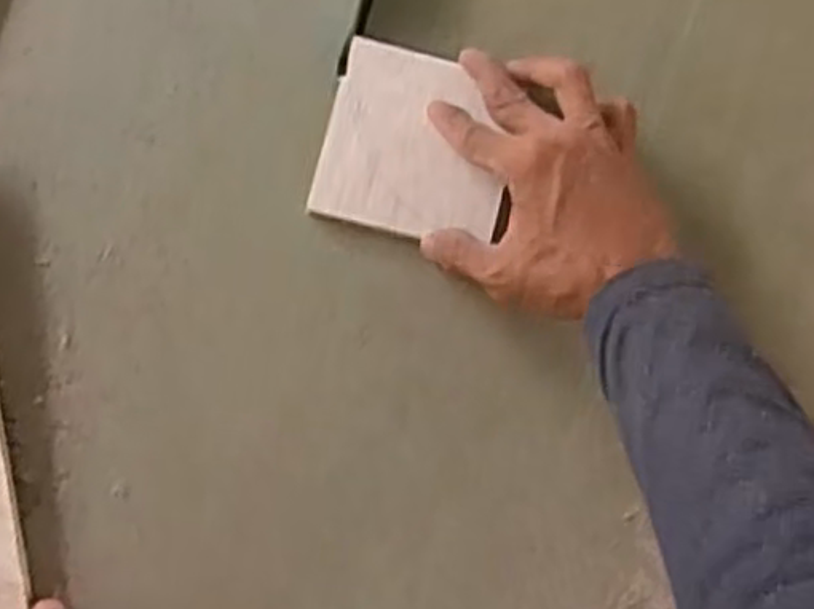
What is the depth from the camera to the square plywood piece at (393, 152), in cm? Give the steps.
Edge pixels: (319, 152), (502, 198)
Actual size parallel to the image plane ~ 10.3 cm
Size in the image = sqrt((502 - 319)**2 + (198 - 152)**2) = 189 px
Focal length ~ 1040 px
Depth = focal length * actual size / size in the image = 1040 * 10.3 / 189 = 56.7 cm
